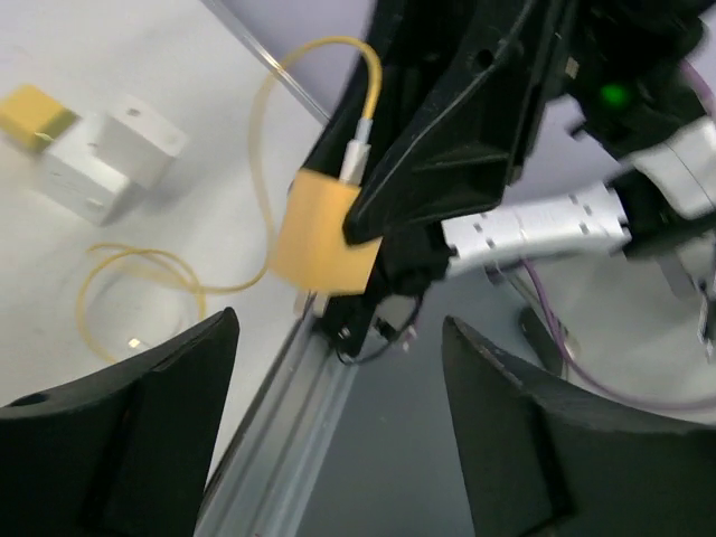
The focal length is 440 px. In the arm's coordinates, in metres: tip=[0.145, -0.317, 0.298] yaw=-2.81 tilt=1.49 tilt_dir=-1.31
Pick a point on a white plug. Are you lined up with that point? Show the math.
White plug: at (138, 142)
Where the gripper would land, going straight down: (108, 447)
Error right in the picture ~ -0.067 m (as if seen from straight overhead; perspective puts the point's pixel right of the landing spot)
Error up in the picture ~ 0.193 m
Picture right, in the arm's axes = (cos(yaw), sin(yaw)) = (cos(-2.81), sin(-2.81)) = (-0.946, -0.326)
Picture up, in the arm's axes = (-sin(yaw), cos(yaw)) = (0.326, -0.946)
Move = error right * picture right + error up * picture up = -0.067 * (-0.946, -0.326) + 0.193 * (0.326, -0.946) = (0.126, -0.161) m
Goal = tip + move = (0.145, -0.317) + (0.126, -0.161) = (0.271, -0.478) m
Distance to move = sqrt(0.126**2 + (-0.161)**2) = 0.204 m
Lined up (within 0.02 m)? 0.204 >= 0.02, so no
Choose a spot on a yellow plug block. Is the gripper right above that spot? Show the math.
Yellow plug block: at (314, 257)
Where the gripper would land, going straight down: (108, 447)
Error right in the picture ~ -0.010 m (as if seen from straight overhead; perspective puts the point's pixel right of the landing spot)
Error up in the picture ~ 0.023 m
Picture right, in the arm's axes = (cos(yaw), sin(yaw)) = (cos(-2.81), sin(-2.81)) = (-0.946, -0.326)
Picture up, in the arm's axes = (-sin(yaw), cos(yaw)) = (0.326, -0.946)
Move = error right * picture right + error up * picture up = -0.010 * (-0.946, -0.326) + 0.023 * (0.326, -0.946) = (0.017, -0.018) m
Goal = tip + move = (0.145, -0.317) + (0.017, -0.018) = (0.162, -0.335) m
Distance to move = sqrt(0.017**2 + (-0.018)**2) = 0.025 m
Lined up (within 0.02 m)? 0.025 >= 0.02, so no
